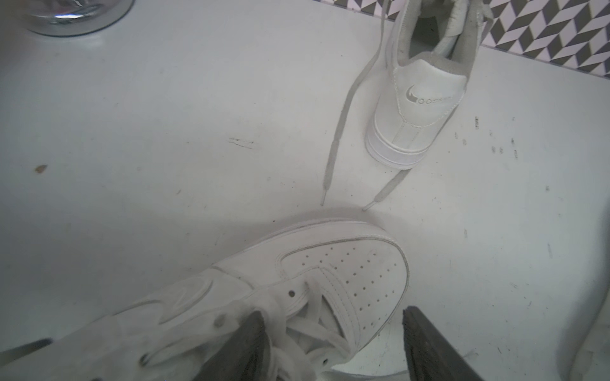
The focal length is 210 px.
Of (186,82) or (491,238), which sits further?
(186,82)

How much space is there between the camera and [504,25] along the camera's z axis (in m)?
0.332

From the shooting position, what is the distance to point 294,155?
0.838ft

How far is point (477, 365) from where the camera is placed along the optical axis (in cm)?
19.8

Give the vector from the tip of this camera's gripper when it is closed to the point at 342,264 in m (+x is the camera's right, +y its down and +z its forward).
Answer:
(0.014, -0.006, 0.062)

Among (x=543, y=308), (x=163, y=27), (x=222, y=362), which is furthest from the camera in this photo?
(x=163, y=27)

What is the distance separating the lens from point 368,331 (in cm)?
14.5

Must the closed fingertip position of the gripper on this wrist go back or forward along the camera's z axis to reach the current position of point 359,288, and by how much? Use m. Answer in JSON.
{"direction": "forward", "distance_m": 0.057}

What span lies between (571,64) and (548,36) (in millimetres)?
77

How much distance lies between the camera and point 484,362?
0.653 feet

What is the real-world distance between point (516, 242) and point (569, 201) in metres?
0.111

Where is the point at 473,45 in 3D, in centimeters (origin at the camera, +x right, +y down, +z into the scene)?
(14.4, -13.2, 19.7)

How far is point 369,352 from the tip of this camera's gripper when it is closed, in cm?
13.2

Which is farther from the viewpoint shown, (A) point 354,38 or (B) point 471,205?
(A) point 354,38

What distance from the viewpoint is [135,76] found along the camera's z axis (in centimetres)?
27.3

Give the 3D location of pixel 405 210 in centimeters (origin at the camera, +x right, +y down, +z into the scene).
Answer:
(10.2, 1.4, 24.5)

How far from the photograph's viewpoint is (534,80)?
36.1cm

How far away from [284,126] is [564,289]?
361 millimetres

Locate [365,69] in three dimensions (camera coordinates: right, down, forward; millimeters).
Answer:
(73, -180, 320)

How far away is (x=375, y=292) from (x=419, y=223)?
11.9cm

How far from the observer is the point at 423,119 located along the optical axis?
18.7 cm

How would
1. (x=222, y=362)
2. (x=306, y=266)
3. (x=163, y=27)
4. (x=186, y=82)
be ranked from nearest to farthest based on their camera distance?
1. (x=222, y=362)
2. (x=306, y=266)
3. (x=186, y=82)
4. (x=163, y=27)

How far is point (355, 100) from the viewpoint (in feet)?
0.976

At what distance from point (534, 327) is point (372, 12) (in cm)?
46.2

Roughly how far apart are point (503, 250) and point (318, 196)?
0.708 feet

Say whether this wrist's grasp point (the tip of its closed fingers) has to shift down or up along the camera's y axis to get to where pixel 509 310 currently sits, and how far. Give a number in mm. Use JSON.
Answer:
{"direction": "down", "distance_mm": 57}

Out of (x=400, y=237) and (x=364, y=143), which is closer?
(x=400, y=237)
